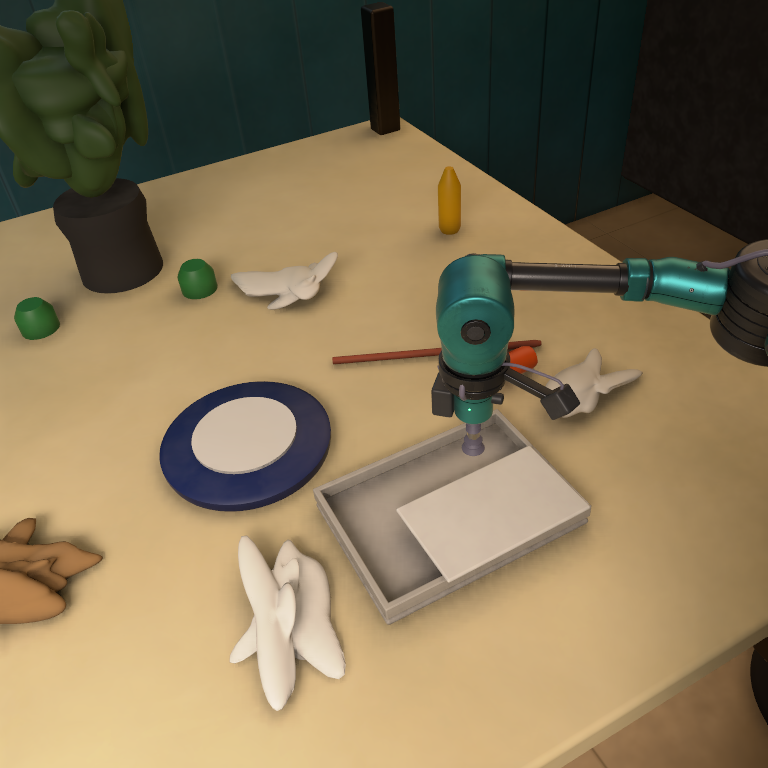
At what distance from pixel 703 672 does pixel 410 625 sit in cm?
31.4

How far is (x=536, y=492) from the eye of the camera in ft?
2.93

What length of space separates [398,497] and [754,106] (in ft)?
5.15

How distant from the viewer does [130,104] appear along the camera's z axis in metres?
1.24

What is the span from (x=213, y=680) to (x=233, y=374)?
1.667ft

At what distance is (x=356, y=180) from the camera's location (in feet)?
5.40

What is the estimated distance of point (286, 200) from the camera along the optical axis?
1.60 metres

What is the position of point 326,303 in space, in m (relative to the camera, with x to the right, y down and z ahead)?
(-0.101, -0.142, 1.294)

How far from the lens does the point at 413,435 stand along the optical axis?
1035mm

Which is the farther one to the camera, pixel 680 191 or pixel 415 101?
pixel 415 101

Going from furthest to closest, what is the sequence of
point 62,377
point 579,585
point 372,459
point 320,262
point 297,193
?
1. point 297,193
2. point 320,262
3. point 62,377
4. point 372,459
5. point 579,585

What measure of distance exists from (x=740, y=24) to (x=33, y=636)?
2.01 m

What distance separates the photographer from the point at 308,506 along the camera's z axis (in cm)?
95.3

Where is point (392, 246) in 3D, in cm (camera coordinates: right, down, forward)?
(1.6, -26.6, 142.2)

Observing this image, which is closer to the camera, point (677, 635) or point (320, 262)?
point (677, 635)

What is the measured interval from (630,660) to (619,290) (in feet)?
1.26

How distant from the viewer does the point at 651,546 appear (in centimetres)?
87.0

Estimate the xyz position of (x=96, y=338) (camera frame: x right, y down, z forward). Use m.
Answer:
(-0.494, -0.078, 1.264)

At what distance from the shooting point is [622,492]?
3.062 ft

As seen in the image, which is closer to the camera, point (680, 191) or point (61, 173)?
point (61, 173)

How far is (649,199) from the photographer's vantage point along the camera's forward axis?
3145 mm

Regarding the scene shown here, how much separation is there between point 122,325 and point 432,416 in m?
0.59

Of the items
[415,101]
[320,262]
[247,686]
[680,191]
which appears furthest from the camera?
[415,101]
